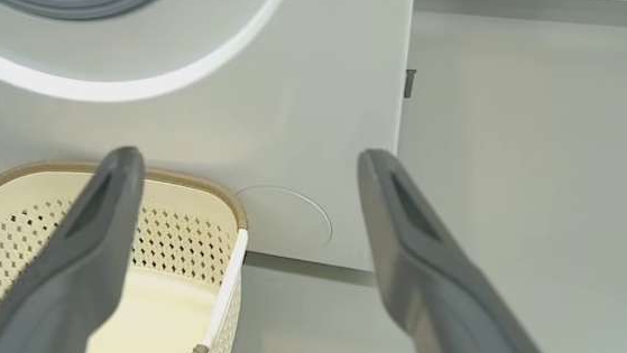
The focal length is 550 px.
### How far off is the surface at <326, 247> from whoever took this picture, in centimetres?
56.3 cm

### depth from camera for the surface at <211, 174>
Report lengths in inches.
20.3 in

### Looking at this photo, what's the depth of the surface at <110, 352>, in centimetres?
51.1 cm

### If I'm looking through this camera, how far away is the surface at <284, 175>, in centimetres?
50.3 cm

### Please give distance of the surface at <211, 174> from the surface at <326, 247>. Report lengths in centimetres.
13.9 cm

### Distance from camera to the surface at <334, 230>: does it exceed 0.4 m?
yes

